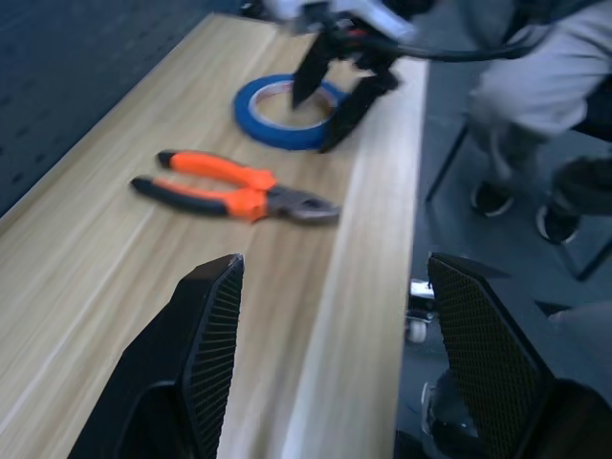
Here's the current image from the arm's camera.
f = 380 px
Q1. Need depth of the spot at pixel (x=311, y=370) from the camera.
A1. About 0.210 m.

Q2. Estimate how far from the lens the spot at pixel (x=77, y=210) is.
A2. It's 0.265 m away.

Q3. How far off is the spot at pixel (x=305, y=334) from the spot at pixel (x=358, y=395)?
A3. Close to 0.044 m.

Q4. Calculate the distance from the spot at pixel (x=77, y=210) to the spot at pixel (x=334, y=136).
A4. Straight line: 0.203 m.

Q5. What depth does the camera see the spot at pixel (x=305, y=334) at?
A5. 0.222 m.

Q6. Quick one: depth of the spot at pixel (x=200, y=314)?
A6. That's 0.071 m.

